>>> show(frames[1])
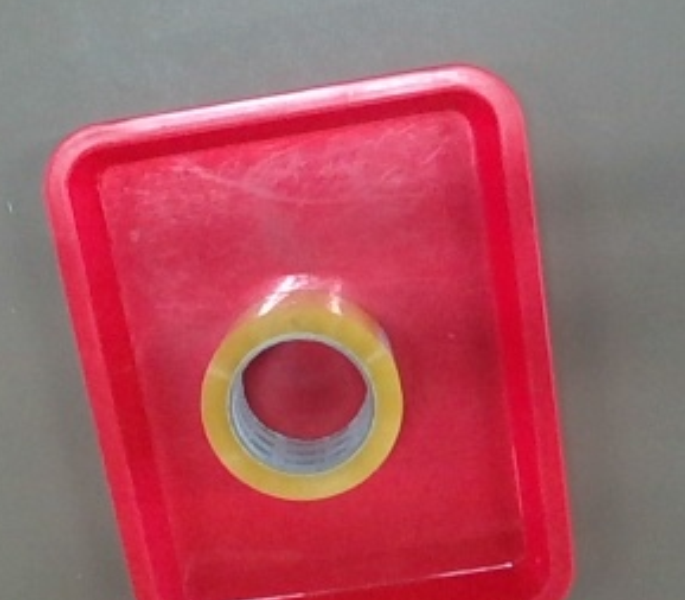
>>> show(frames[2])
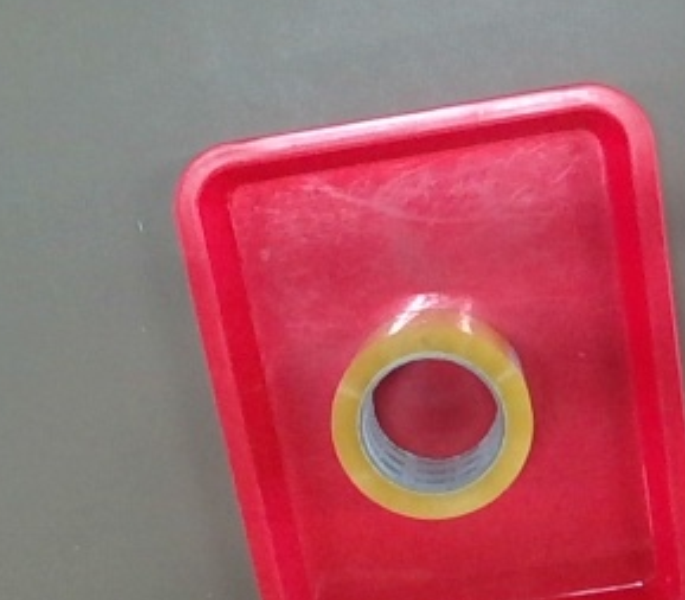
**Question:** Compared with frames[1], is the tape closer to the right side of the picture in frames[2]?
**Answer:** Yes.

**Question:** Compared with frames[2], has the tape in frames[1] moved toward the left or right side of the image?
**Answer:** Left.

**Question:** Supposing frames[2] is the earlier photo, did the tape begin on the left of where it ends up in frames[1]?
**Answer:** No.

